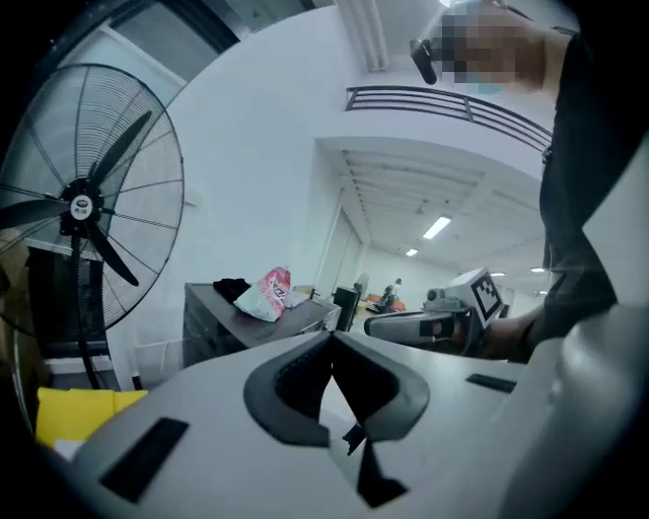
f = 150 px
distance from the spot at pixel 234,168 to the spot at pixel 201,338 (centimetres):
98.5
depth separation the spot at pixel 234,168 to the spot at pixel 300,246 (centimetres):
105.0
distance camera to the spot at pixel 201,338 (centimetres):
42.8
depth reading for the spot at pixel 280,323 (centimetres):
52.5
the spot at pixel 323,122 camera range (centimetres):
144.0
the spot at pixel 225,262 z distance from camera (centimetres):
98.2
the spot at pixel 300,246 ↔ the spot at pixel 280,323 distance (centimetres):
142.4
